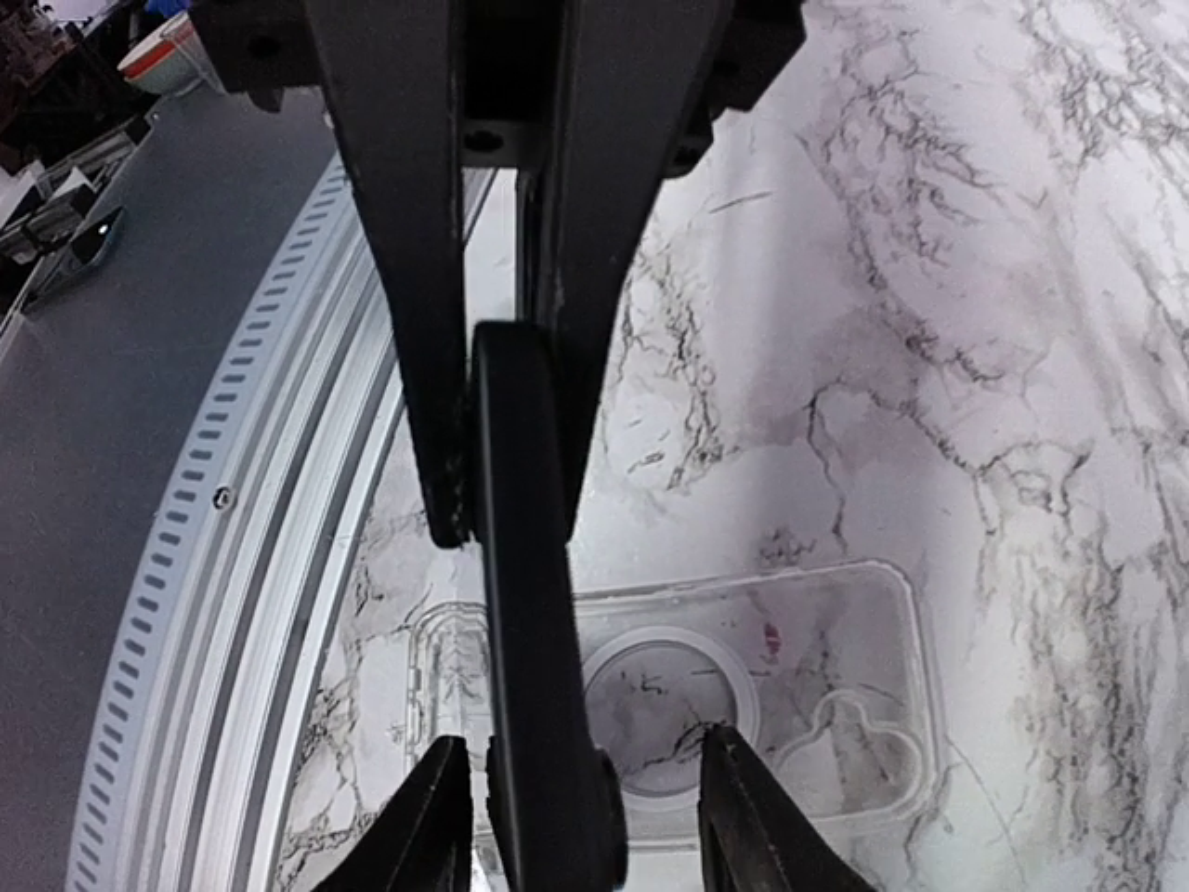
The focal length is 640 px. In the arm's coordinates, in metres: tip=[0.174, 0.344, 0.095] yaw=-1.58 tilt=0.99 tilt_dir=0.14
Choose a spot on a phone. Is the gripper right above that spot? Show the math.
Phone: at (530, 560)
Going straight down, the gripper lands at: (586, 766)
Offset right in the picture ≈ 0.003 m
Offset up in the picture ≈ 0.022 m
Picture right, in the arm's axes = (cos(yaw), sin(yaw)) = (cos(-1.58), sin(-1.58)) = (-0.009, -1.000)
Picture up, in the arm's axes = (-sin(yaw), cos(yaw)) = (1.000, -0.009)
Move = offset right × picture right + offset up × picture up = 0.003 × (-0.009, -1.000) + 0.022 × (1.000, -0.009) = (0.022, -0.003) m
New position = tip + move = (0.174, 0.344) + (0.022, -0.003) = (0.196, 0.341) m
Length of the move = √(0.022² + (-0.003)²) = 0.022 m
Lined up (within 0.02 m)? 0.022 ≥ 0.02, so no
